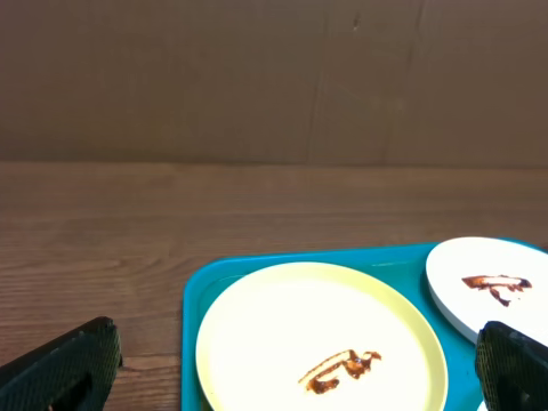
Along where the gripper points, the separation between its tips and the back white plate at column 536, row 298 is 224 mm.
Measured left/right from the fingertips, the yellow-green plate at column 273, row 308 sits 22 mm left.
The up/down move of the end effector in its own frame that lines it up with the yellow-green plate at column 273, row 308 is 150 mm down.
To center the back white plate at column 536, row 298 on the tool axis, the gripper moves 241 mm right and 176 mm down.
